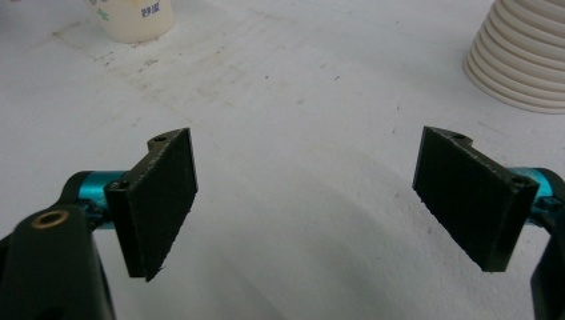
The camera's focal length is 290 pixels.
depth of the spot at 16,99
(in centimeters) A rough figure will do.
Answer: The spot at 16,99 sits about 18 cm away.
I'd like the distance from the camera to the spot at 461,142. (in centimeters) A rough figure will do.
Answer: Approximately 9 cm.
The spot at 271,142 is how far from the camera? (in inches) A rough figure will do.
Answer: Roughly 6 in.
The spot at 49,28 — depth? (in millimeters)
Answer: Roughly 235 mm from the viewpoint.
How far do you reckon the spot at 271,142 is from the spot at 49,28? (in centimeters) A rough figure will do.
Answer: 22 cm or so.
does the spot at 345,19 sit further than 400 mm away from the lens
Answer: No
